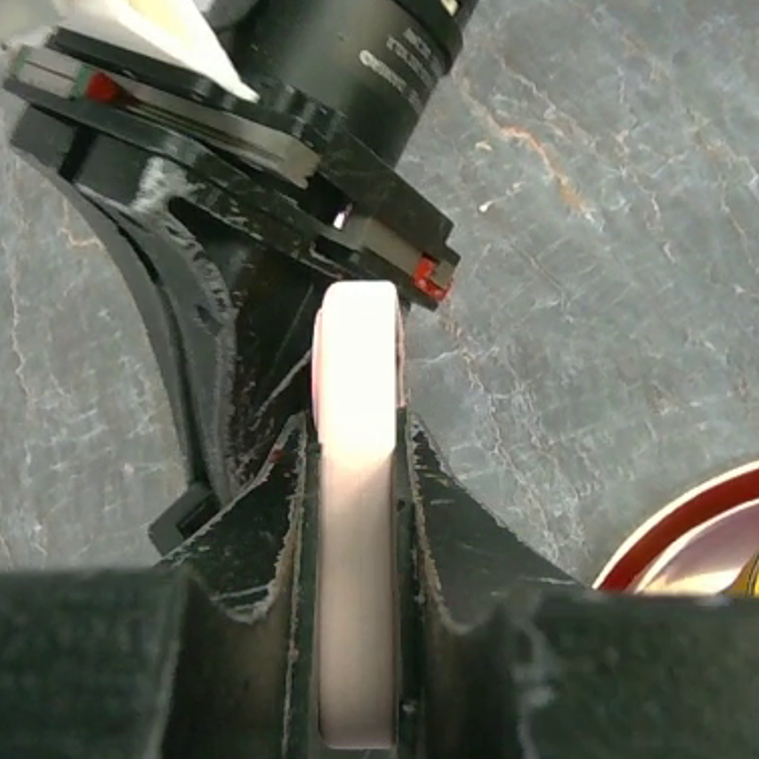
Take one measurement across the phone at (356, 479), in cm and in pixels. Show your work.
True span ~ 6.9 cm
Opposite edges: (356, 282), (356, 747)
Span in pixels = 747 - 282 = 465 px
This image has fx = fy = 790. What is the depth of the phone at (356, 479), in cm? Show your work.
Distance = focal length * true span / span in pixels = 790 * 6.9 / 465 = 11.7 cm
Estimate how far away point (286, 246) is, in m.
0.173
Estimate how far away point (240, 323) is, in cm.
18.2
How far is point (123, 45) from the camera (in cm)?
14.2
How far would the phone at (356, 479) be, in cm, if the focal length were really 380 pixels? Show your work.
Distance = focal length * true span / span in pixels = 380 * 6.9 / 465 = 5.6 cm
